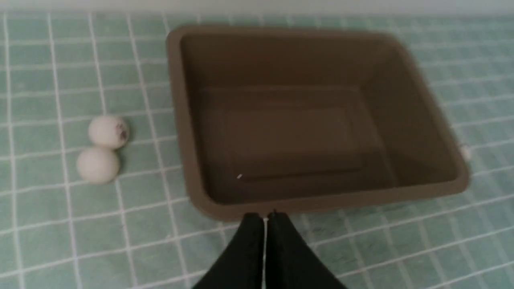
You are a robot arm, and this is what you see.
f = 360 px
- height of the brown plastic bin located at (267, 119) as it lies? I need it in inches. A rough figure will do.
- About 4 inches.
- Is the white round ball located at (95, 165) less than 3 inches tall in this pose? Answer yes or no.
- Yes.
